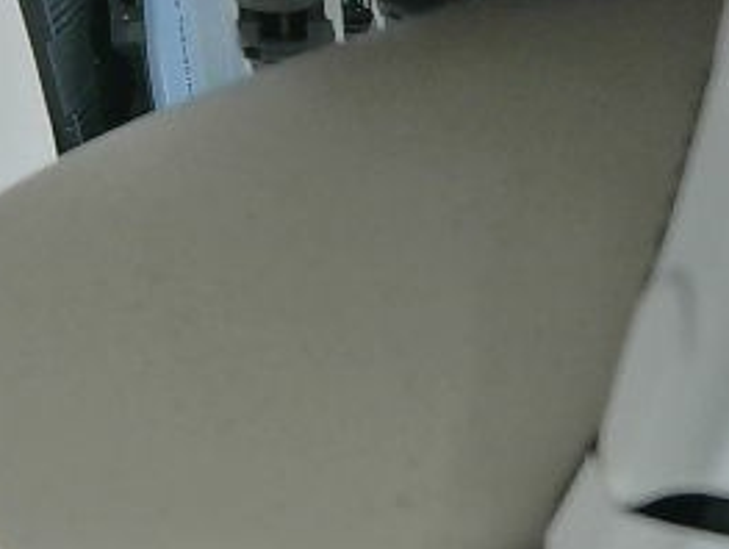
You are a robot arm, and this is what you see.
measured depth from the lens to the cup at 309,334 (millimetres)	113
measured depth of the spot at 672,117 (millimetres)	102
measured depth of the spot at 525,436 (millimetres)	106
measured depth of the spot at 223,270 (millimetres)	117
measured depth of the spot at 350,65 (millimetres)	119
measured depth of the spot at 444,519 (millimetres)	111
